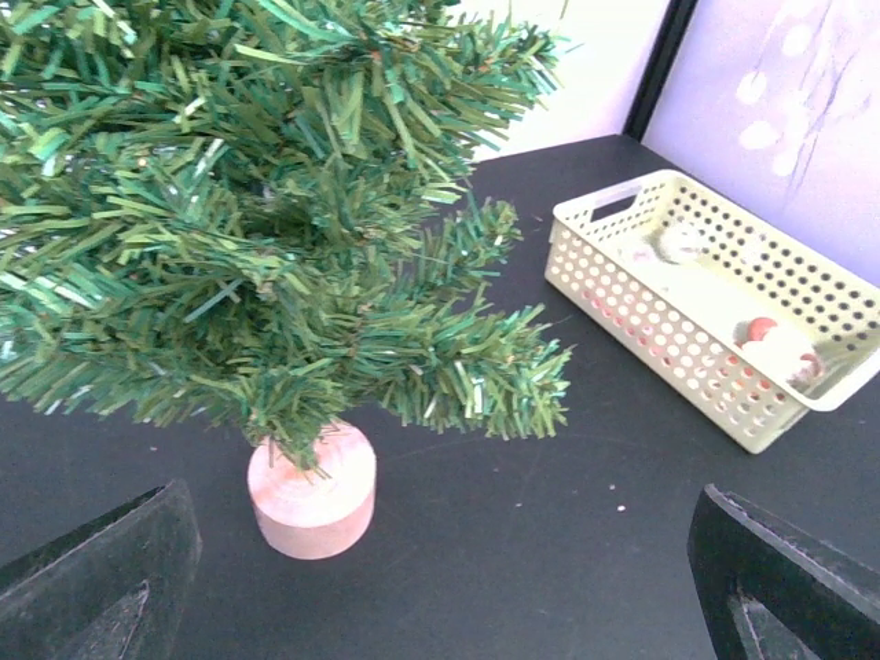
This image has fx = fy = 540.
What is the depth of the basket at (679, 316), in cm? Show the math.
Actual size ≈ 29.7 cm
Edge pixels: (601, 190), (846, 399)
Apparent size = sqrt((846 - 601)^2 + (399 - 190)^2) = 322 px
Depth = focal length * actual size / apparent size = 540 * 29.7 / 322 = 49.8 cm
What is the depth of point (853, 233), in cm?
70.6
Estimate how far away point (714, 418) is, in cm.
47.1
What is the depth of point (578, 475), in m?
0.424
